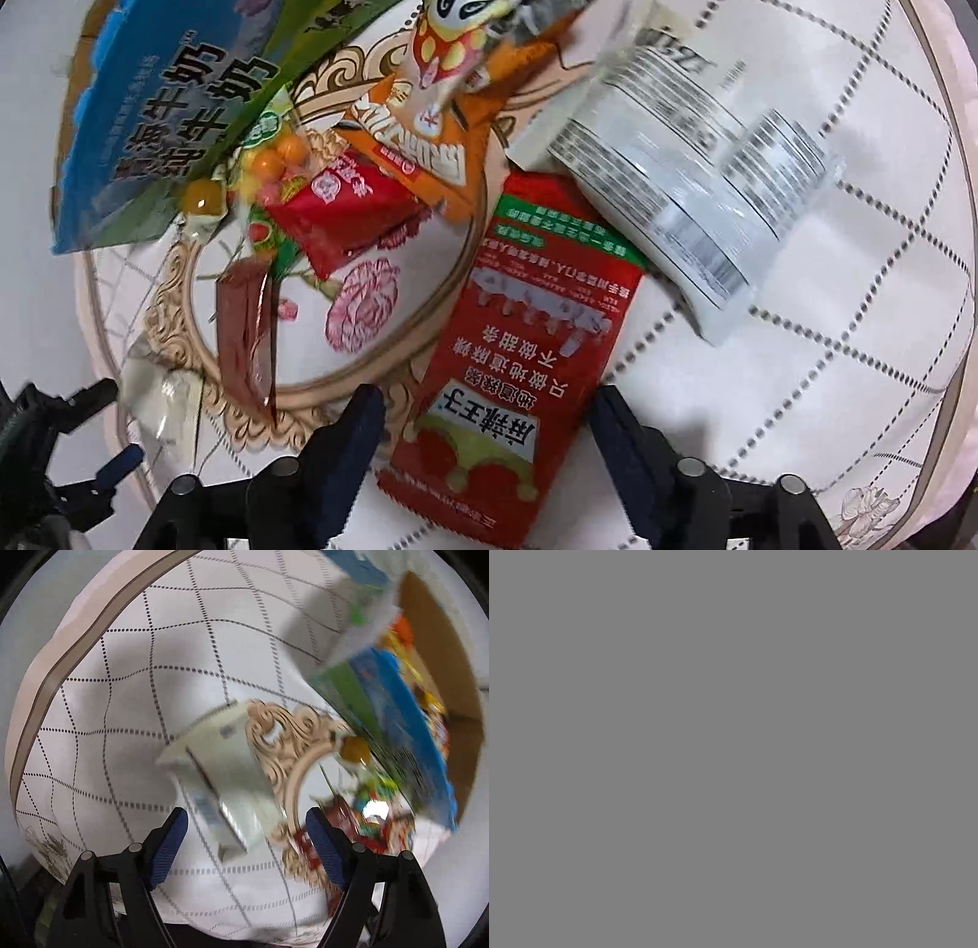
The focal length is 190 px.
(1) Seen from the camera, which is farther off, the whitish snack pack near (220, 777) or the spot at (318, 896)?
Solution: the spot at (318, 896)
(2) Seen from the camera, which is farther off, the spot at (368, 825) or the spot at (232, 646)?
Solution: the spot at (368, 825)
(3) Seen from the camera, which is farther off, the spot at (275, 671) or the spot at (172, 649)?
Solution: the spot at (275, 671)
(4) How far away from the viewer does the spot at (224, 880) sit? No need to be exact.
Solution: 14 cm
(5) Distance from camera to the spot at (244, 645): does it exceed 8.7 cm? Answer yes or no.
Solution: yes
(6) The whitish snack pack near (220, 777) is how far from the spot at (275, 671)? No need to be exact.
Solution: 11 cm
(7) Give the 3D distance separating the spot at (318, 896) and the spot at (232, 646). No need to be exact.
Solution: 28 cm
